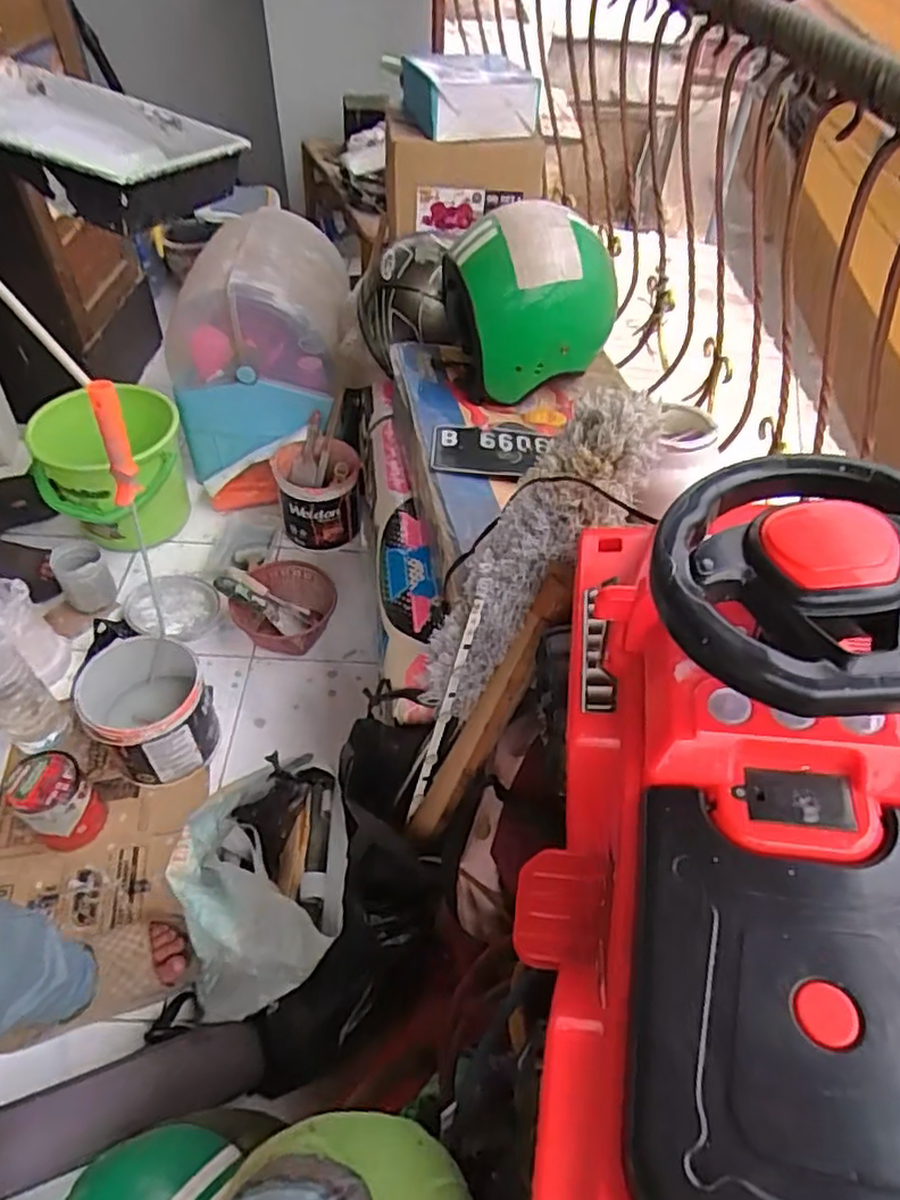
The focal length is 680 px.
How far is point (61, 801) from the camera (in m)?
0.968
